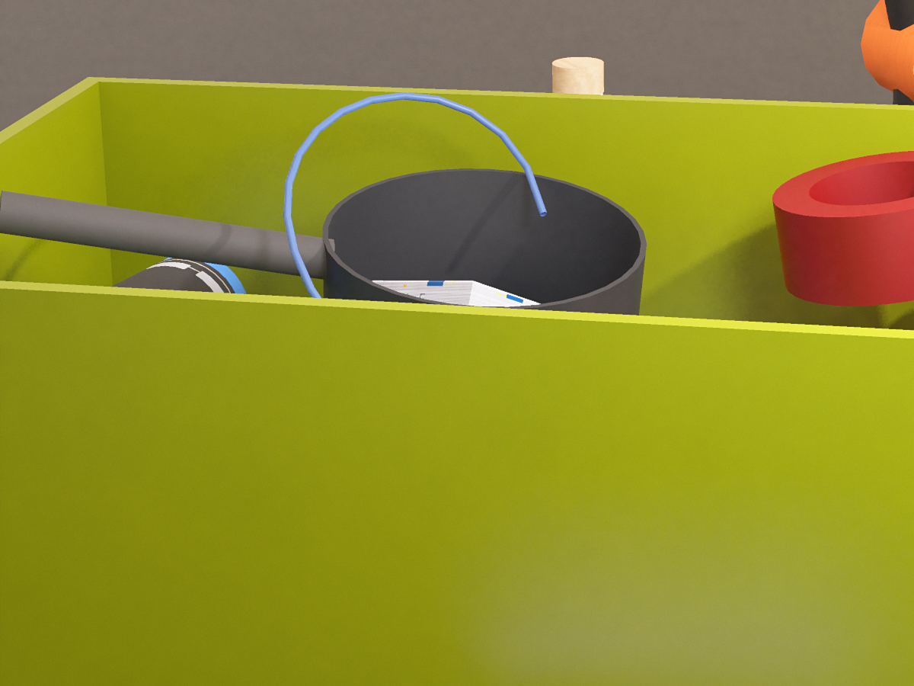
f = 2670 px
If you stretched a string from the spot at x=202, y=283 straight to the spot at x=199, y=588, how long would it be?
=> around 1.0 feet
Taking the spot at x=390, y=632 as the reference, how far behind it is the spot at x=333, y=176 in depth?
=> around 1.2 feet
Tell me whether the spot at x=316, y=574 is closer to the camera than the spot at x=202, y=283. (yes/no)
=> yes
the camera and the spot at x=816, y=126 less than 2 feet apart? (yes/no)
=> no
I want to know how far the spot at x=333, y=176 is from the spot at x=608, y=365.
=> around 1.5 feet
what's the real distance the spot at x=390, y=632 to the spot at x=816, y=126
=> around 1.4 feet
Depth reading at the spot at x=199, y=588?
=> around 4.0 feet
